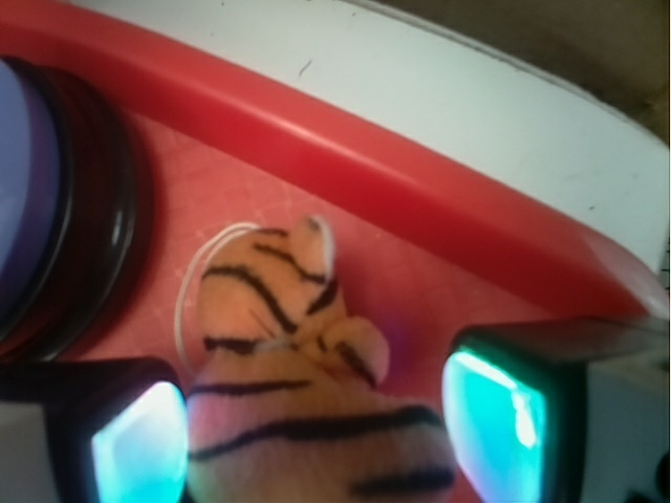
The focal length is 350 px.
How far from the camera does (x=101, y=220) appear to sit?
74mm

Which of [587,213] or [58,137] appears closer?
[58,137]

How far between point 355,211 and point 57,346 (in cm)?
7.7

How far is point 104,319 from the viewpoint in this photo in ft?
0.271

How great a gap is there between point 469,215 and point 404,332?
0.106 ft

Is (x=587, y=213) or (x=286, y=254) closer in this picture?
(x=286, y=254)

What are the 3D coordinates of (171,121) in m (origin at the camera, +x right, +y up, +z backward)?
(-0.039, 0.036, -0.090)

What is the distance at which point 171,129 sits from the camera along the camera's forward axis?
0.092 metres

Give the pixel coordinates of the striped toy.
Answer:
[303,389]

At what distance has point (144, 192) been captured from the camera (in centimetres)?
8.6

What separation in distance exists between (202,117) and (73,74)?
0.041 meters

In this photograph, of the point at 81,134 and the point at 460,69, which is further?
the point at 460,69

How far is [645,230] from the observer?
88 millimetres

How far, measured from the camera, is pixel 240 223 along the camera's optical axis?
89 millimetres

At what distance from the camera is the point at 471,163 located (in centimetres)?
9.1

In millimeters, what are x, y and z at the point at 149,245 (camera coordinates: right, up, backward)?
(-44, 3, -89)

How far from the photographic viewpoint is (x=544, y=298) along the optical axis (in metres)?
0.082

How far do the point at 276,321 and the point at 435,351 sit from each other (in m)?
0.048
